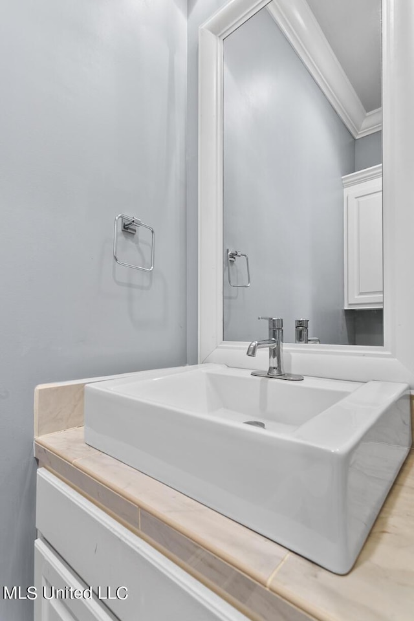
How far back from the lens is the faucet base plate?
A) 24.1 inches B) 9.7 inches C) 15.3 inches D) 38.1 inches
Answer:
D
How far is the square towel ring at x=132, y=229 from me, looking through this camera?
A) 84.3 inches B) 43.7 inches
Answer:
B
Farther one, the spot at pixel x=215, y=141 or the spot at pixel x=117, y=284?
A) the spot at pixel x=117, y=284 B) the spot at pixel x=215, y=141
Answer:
B
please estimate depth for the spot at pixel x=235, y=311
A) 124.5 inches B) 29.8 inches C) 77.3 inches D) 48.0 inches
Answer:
D
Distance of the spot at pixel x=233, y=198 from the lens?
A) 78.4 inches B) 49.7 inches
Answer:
B
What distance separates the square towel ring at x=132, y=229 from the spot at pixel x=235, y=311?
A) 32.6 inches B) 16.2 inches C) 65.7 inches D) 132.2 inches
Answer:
B
